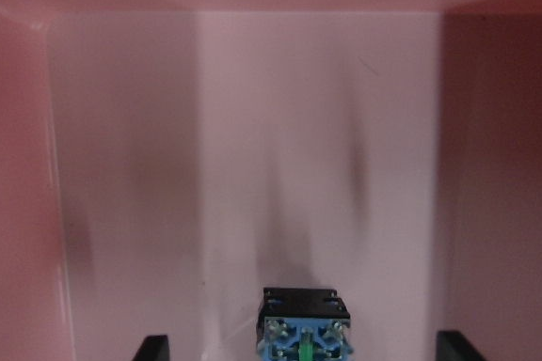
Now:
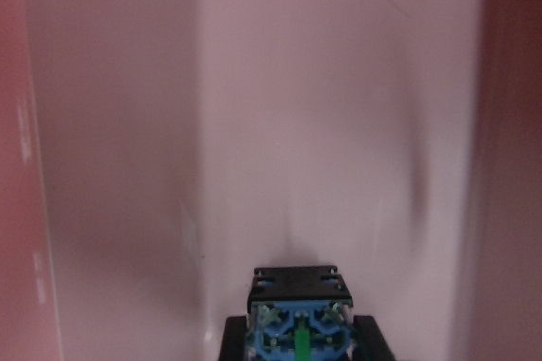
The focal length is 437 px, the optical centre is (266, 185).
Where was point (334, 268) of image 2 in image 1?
[334, 292]
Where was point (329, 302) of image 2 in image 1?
[332, 321]
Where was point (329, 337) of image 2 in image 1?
[329, 352]
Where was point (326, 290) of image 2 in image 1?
[328, 310]
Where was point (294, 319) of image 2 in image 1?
[301, 334]
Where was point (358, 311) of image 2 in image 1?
[355, 329]
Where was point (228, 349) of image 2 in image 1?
on the gripper
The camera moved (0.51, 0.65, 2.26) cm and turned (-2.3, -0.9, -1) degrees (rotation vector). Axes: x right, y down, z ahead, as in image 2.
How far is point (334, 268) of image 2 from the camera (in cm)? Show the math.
In image 1: (334, 292)
Lens distortion: small
Corrected for the turn = (334, 292) rotated by (2.3, 0.9, 1) degrees = (339, 275)
Disparity in y = 275 - 268 = 7 px, too small to triangulate
Depth ~ 16.6 cm
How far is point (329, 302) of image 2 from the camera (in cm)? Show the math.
In image 1: (332, 321)
Lens distortion: small
Corrected for the turn = (332, 321) rotated by (2.3, 0.9, 1) degrees = (336, 303)
Disparity in x = 336 - 329 = 7 px, too small to triangulate
Depth ~ 14.2 cm
